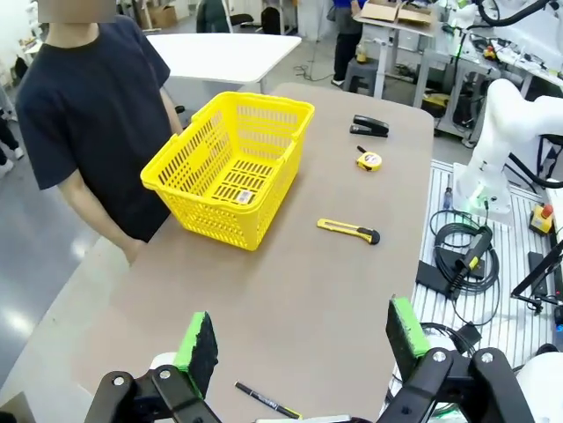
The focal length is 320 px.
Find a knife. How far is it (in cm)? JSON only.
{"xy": [348, 232], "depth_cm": 70.0}
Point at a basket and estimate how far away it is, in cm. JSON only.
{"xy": [231, 167], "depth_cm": 85.1}
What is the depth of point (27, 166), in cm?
246.3
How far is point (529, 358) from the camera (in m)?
0.586
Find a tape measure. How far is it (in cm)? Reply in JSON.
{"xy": [368, 160], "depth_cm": 83.3}
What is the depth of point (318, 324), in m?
0.575
